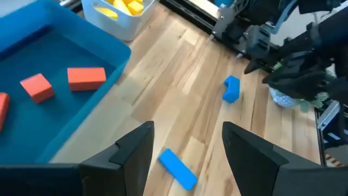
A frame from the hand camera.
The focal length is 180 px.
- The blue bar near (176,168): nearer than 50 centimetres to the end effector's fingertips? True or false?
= true
